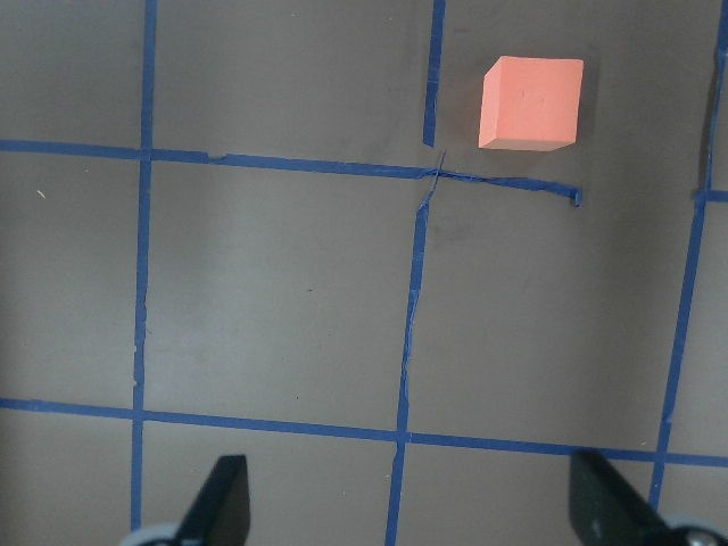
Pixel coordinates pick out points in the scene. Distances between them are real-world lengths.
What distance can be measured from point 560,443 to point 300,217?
313 mm

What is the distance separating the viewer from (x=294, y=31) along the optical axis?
0.446m

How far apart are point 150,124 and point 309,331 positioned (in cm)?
22.9

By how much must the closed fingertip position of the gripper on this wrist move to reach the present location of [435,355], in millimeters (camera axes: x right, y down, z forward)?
(51, 15, 317)

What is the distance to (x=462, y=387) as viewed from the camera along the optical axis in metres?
0.481

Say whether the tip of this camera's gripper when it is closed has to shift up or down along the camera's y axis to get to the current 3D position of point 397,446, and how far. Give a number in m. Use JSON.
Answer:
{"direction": "down", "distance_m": 0.101}

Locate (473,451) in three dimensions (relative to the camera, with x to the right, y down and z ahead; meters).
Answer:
(0.100, 0.163, 0.488)

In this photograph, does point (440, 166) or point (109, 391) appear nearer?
point (440, 166)

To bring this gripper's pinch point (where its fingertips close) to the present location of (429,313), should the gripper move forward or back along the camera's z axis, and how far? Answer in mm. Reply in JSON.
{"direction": "forward", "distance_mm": 313}

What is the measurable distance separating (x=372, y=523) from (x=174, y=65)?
45.2cm

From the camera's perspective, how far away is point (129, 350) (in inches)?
19.11

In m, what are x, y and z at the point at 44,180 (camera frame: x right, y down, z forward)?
(-0.285, -0.084, 0.468)

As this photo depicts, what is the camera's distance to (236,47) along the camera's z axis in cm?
44.9

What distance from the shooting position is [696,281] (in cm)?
46.3

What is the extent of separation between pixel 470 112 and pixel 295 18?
168 millimetres

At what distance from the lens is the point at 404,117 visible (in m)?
0.452

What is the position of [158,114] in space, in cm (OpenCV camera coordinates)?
(-18.0, -13.9, 45.8)

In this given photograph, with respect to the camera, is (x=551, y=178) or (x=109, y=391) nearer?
(x=551, y=178)

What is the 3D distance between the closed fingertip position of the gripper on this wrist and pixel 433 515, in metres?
0.381

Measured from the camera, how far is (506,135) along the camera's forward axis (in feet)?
1.293

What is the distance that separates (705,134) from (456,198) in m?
0.217

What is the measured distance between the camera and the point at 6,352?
489 mm

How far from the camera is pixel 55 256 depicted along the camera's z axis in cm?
47.6

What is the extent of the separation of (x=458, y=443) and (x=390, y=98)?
31.5cm
